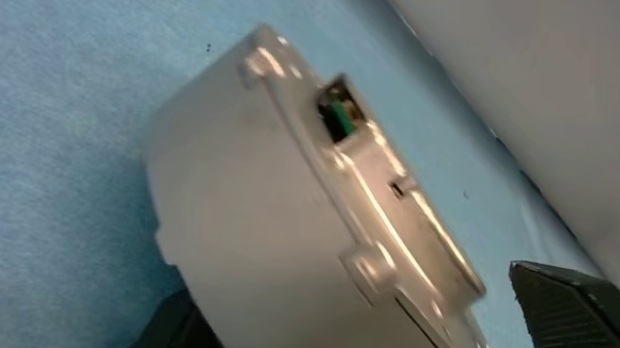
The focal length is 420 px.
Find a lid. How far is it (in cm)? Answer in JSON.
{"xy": [420, 220], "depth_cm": 7.9}
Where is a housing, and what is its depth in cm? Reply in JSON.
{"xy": [259, 264], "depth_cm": 6.9}
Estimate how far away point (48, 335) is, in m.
0.08
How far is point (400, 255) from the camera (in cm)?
6.9
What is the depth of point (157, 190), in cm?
7.5
